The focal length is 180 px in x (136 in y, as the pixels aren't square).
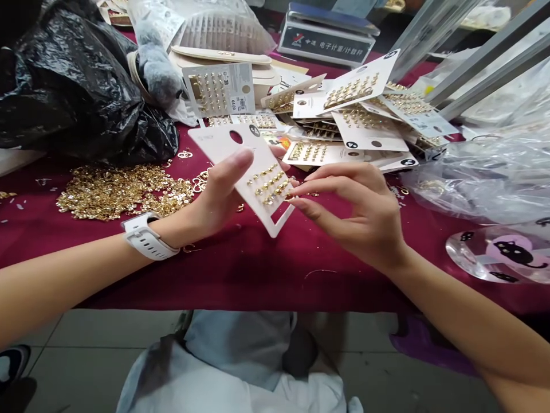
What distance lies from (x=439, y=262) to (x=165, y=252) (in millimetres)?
328

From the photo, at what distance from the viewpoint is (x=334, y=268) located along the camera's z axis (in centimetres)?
21.9

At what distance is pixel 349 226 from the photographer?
0.487 feet

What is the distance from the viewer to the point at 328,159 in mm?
276

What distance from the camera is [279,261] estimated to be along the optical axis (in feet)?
0.666

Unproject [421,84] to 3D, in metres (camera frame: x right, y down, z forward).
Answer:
(0.316, -0.359, 0.458)

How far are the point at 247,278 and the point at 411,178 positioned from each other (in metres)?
0.325

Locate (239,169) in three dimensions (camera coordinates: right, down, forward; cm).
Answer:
(-2.0, -2.7, 9.7)

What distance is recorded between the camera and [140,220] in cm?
12.7

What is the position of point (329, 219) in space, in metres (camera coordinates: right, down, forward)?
(0.040, 0.013, 0.150)

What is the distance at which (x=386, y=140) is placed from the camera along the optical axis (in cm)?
26.1

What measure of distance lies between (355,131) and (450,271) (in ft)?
0.871

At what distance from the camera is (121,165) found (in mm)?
199

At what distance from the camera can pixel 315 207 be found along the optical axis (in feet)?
0.488

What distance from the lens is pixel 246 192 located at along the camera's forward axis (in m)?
0.119
